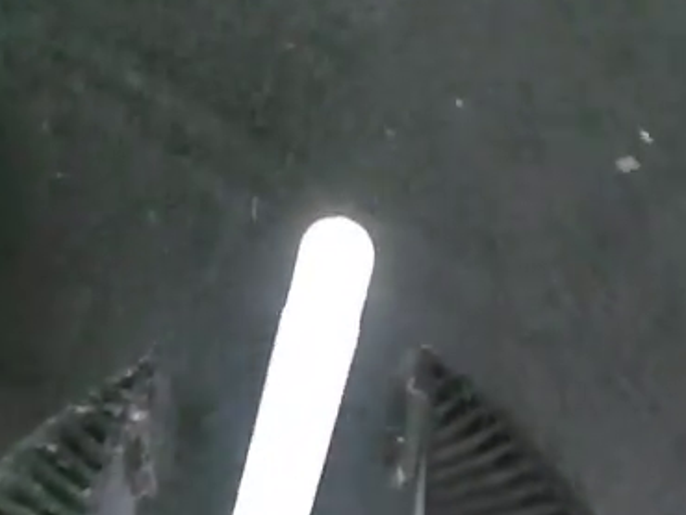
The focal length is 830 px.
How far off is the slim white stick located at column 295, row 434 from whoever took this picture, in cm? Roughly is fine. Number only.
14
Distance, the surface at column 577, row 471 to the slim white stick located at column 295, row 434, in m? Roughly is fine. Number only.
0.05
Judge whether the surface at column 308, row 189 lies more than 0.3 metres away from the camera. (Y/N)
N
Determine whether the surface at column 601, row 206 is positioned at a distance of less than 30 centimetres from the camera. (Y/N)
Y
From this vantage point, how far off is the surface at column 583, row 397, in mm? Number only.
144
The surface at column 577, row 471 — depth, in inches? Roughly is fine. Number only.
6
